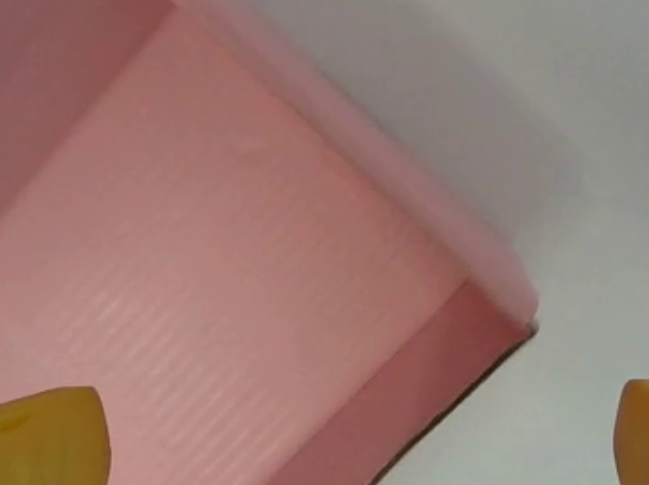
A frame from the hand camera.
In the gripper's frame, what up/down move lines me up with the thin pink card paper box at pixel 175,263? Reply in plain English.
You'd move 2.8 cm down.

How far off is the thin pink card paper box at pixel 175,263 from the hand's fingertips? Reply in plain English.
9.3 cm away.

